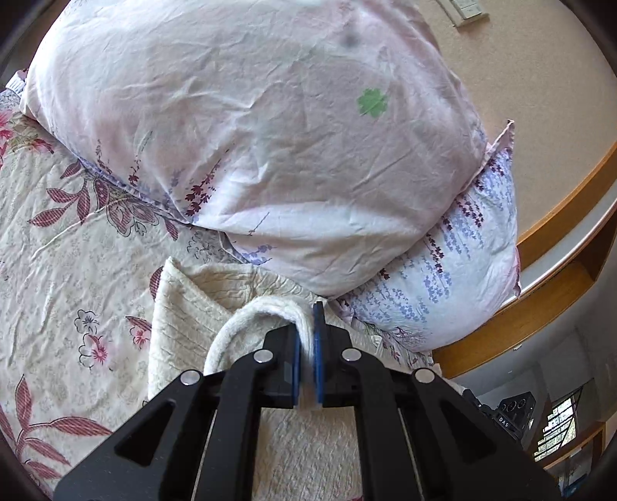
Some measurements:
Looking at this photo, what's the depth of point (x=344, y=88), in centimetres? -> 13.3 centimetres
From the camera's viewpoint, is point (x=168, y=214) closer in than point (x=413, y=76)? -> no
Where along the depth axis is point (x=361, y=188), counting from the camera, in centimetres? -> 19.2 centimetres
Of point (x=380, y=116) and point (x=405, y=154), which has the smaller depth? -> point (x=380, y=116)
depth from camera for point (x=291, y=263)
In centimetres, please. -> 23.6 centimetres
